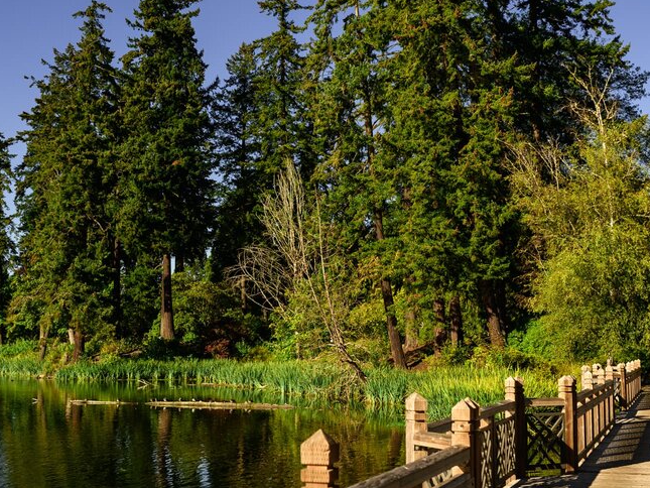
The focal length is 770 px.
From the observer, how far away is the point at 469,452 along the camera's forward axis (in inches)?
261

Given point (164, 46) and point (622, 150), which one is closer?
point (622, 150)

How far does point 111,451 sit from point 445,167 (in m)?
19.7

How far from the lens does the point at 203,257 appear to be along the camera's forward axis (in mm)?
51512

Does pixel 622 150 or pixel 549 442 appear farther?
pixel 622 150

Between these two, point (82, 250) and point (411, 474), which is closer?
point (411, 474)

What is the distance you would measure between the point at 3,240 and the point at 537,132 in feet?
140

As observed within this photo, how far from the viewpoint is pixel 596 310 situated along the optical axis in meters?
28.1

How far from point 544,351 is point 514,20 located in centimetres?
1726

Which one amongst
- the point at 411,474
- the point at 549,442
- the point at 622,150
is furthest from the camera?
the point at 622,150

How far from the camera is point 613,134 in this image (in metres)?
30.0

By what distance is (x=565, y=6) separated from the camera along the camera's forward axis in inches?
1515

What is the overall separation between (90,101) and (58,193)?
658cm

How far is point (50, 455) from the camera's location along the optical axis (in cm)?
2058

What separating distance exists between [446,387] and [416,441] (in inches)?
641

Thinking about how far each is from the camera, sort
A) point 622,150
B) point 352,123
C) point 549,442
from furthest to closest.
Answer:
1. point 352,123
2. point 622,150
3. point 549,442

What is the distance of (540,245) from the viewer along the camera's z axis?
34.8 metres

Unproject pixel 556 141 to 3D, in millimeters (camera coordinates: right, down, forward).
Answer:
(11471, -5066, 37817)

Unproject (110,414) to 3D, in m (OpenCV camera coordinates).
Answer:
(-7.78, 6.19, 28.18)

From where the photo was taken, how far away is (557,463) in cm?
1289

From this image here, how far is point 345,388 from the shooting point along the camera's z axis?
101 ft

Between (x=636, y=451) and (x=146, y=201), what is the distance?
3632cm

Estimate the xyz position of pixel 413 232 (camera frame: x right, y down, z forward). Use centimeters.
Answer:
(392, -52, 3391)
